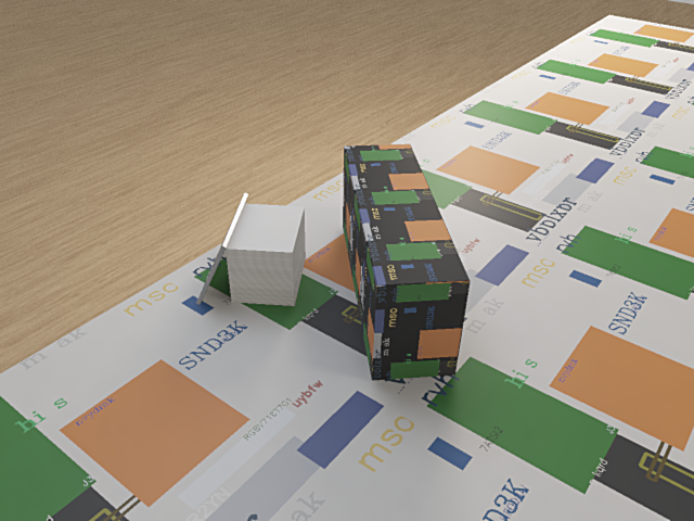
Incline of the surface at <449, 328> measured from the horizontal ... 90 deg
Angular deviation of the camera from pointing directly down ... 55 deg
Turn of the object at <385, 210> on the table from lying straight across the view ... 84 deg
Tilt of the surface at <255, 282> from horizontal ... 90 deg
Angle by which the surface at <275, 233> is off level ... 0 deg
